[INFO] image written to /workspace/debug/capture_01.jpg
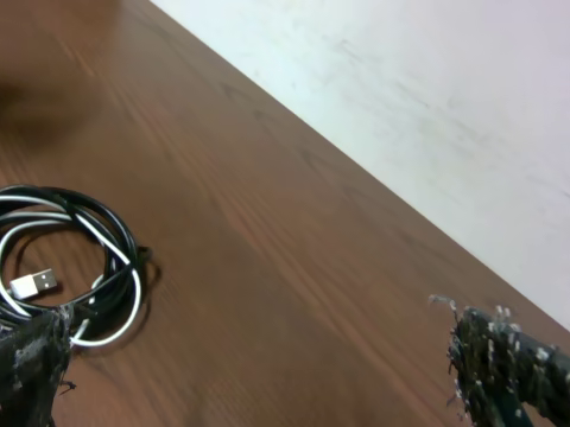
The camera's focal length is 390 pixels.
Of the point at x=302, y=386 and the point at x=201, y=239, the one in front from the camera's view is the point at x=302, y=386.
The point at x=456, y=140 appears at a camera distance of 59 cm.
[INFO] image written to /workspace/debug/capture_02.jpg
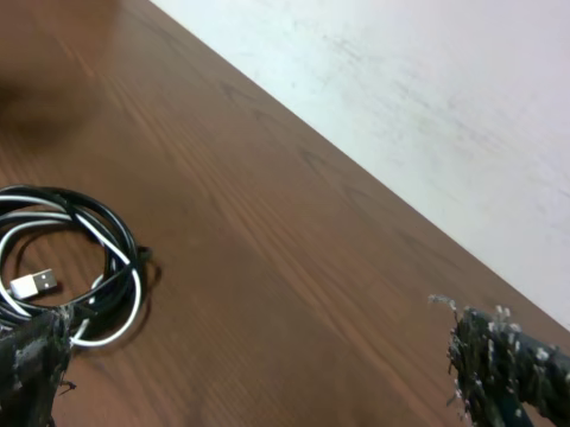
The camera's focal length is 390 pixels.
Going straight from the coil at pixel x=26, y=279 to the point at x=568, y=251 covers 63 cm.
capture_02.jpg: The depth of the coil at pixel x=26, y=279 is 25 cm.
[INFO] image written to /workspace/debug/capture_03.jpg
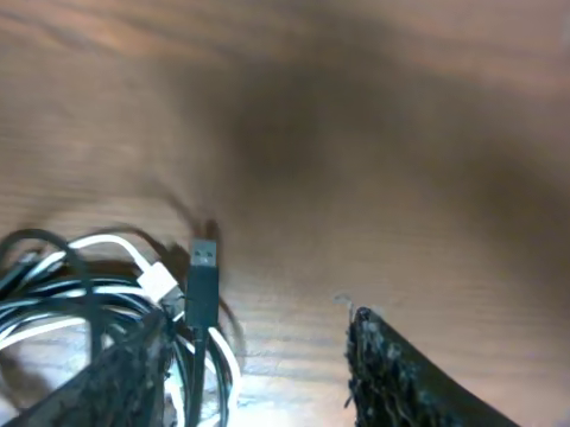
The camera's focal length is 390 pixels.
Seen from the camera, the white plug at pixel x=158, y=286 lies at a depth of 18 cm.
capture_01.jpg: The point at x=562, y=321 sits 57 cm from the camera.
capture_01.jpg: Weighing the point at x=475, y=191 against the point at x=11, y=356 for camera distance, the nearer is the point at x=11, y=356.
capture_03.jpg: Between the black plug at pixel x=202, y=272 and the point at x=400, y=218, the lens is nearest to the black plug at pixel x=202, y=272.
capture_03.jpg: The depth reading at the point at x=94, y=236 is 19 cm.
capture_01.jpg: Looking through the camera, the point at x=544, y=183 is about 54 cm away.
